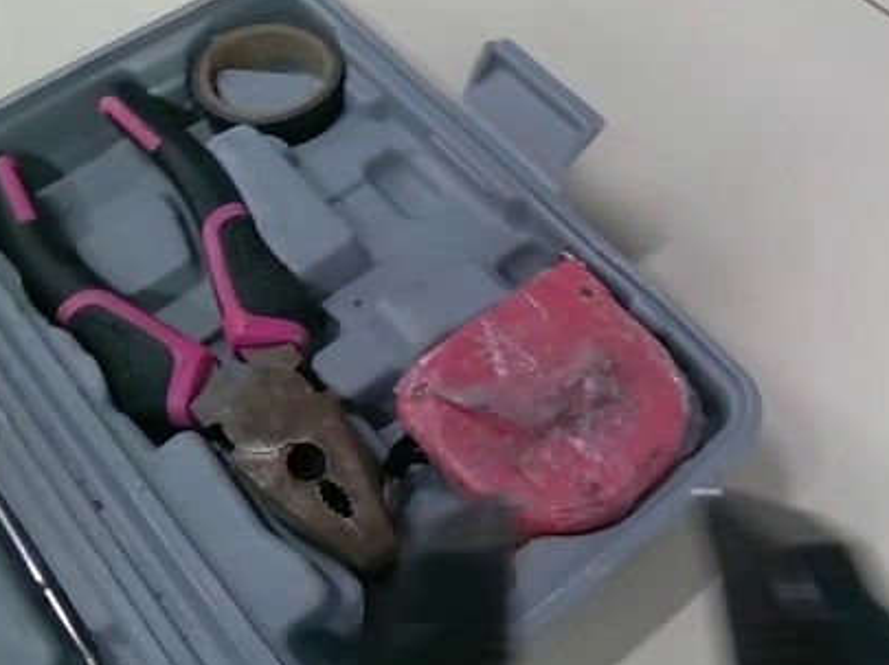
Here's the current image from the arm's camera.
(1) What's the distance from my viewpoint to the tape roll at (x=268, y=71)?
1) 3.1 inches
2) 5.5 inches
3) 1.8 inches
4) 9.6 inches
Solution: 4
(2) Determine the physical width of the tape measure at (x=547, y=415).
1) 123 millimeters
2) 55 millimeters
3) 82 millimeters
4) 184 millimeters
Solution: 2
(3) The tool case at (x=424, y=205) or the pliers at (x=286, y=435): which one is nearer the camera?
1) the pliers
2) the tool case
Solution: 1
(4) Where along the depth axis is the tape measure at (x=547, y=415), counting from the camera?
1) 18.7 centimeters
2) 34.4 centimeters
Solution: 1
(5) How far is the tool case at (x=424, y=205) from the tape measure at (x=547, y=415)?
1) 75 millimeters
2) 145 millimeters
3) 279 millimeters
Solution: 1
